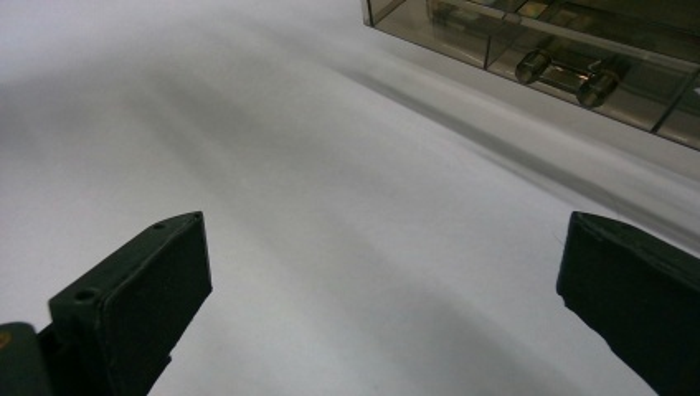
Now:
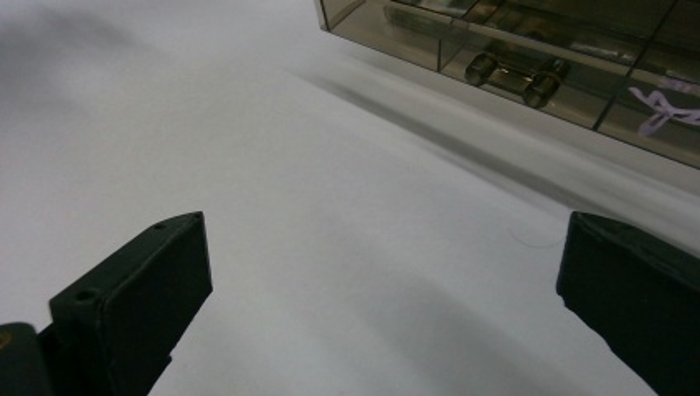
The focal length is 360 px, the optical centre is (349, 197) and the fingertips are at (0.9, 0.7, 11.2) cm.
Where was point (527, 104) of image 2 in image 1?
[581, 103]
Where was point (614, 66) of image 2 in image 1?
[681, 63]
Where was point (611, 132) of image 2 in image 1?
[671, 137]
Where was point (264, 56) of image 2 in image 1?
[306, 51]
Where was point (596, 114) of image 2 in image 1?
[656, 118]
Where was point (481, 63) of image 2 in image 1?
[534, 60]
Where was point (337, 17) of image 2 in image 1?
[382, 11]
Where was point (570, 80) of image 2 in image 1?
[626, 82]
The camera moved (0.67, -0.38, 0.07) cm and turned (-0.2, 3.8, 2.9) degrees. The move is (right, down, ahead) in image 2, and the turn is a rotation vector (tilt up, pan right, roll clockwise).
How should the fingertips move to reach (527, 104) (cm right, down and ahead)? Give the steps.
Match in image 1: (581, 103)
Lens distortion: small
Corrected for the turn = (581, 103) rotated by (0.2, -3.8, -2.9) degrees = (544, 95)
Shift in x = 544 - 527 = 17 px
Pixels from centre = 544 - 349 = 195 px
Depth = (focal length × move right - pixels from centre × move ahead) / shift = (360 × 0.67 - 195 × 0.07) / 17 = (241.2 - 13.65) / 17 = 227.55 / 17 = 13.4 cm
Right of the camera = (x - centre x) × depth / focal length = (527 - 349) × 13.4 / 360 = 6.6 cm
Down from the camera = (y - centre y) × depth / focal length = (104 - 197) × 13.4 / 360 = -3.5 cm
Offset = (right, down, depth) - fingertips = (6.6, -3.5, 13.4) - (0.9, 0.7, 11.2) = (5.7, -4.2, 2.2) cm
Is that point where the fingertips would close? no
